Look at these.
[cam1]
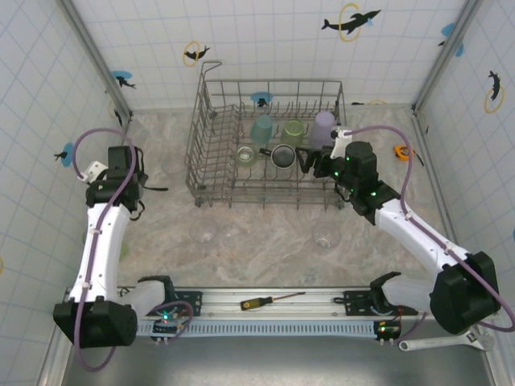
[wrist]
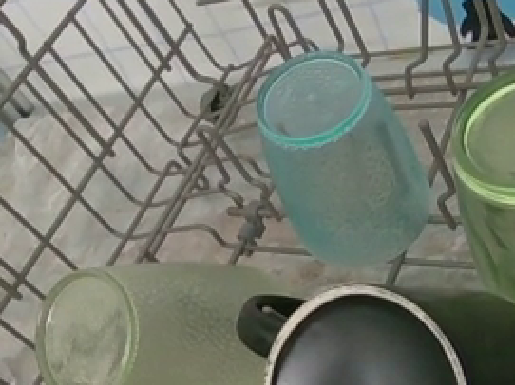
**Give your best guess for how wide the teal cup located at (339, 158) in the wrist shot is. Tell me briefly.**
Best guess: 0.068m.

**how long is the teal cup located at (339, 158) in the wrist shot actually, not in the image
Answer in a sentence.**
That's around 0.111m.

